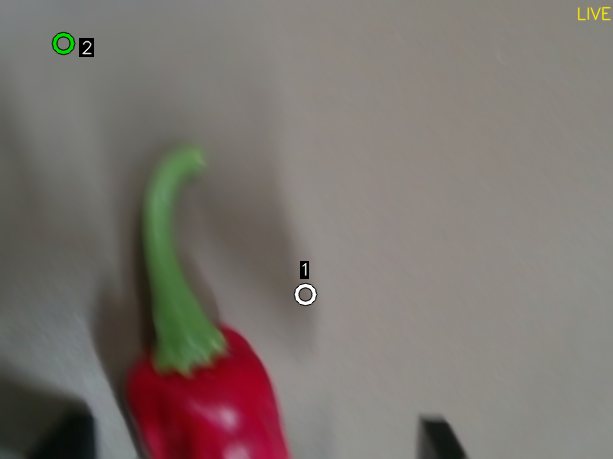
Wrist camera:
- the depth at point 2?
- 11.1 centimetres.
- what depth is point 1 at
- 16.2 centimetres.
